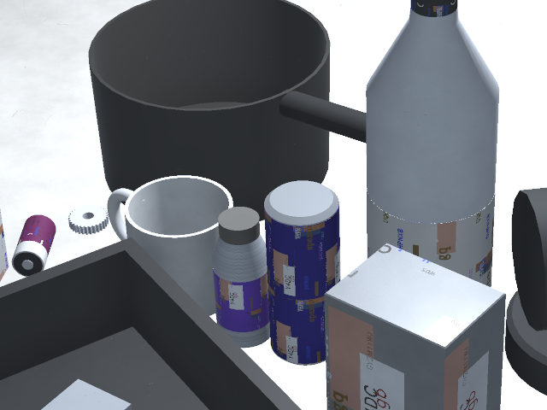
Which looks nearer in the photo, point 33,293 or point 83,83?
point 33,293

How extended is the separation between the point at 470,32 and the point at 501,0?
0.233 ft

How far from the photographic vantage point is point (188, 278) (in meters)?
1.335

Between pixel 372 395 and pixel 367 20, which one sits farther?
pixel 367 20

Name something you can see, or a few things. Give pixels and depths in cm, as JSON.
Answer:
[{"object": "gear", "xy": [88, 219], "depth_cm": 145.9}, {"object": "bottle", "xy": [433, 144], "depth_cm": 114.9}]

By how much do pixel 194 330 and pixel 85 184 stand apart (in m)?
0.313

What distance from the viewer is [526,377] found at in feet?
4.183

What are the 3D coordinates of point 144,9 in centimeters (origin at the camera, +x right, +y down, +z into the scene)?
(-11.1, -16.9, 153.7)

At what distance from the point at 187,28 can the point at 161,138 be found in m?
0.185

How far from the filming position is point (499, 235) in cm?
143.4

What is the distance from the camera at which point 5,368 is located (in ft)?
4.267

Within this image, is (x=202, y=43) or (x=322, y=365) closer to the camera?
(x=322, y=365)

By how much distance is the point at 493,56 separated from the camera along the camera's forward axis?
5.470 feet

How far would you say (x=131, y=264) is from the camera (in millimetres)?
1307

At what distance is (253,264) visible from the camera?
1.289 meters

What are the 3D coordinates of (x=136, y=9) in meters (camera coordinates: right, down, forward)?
(-0.118, -0.168, 1.531)

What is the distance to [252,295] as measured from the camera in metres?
1.302

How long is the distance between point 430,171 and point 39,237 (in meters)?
0.385
